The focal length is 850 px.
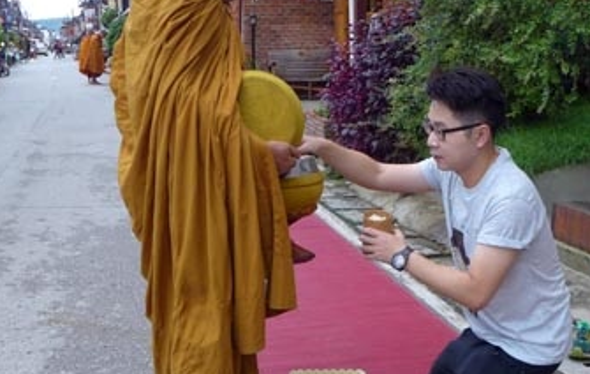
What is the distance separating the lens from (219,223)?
263 cm

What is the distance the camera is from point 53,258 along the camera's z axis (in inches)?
219

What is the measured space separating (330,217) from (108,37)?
101ft

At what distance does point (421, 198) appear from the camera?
21.1ft

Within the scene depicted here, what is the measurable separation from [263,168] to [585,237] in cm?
287

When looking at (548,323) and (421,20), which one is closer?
(548,323)

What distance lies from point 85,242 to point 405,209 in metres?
2.40

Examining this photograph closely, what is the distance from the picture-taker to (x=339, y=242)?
603 centimetres

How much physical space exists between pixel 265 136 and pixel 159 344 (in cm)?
79

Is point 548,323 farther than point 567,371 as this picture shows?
No

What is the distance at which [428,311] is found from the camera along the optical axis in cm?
451

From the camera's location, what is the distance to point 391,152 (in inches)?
294

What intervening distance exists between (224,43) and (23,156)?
25.5ft

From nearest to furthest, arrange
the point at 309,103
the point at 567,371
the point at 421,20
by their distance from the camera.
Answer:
1. the point at 567,371
2. the point at 421,20
3. the point at 309,103

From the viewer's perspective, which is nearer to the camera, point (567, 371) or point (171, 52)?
point (171, 52)

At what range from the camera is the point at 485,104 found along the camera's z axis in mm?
2626

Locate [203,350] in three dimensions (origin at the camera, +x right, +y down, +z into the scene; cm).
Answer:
(-29, 51, 266)

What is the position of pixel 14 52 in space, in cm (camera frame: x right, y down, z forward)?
(-1744, -839, 5206)

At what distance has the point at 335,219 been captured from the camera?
6689mm

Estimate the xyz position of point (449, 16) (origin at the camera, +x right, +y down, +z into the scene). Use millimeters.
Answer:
(1092, -1200, 6007)

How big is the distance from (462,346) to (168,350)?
103 cm

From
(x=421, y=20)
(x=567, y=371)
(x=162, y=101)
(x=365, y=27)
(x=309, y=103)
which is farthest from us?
(x=309, y=103)

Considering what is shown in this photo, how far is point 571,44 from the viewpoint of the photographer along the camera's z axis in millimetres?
5647
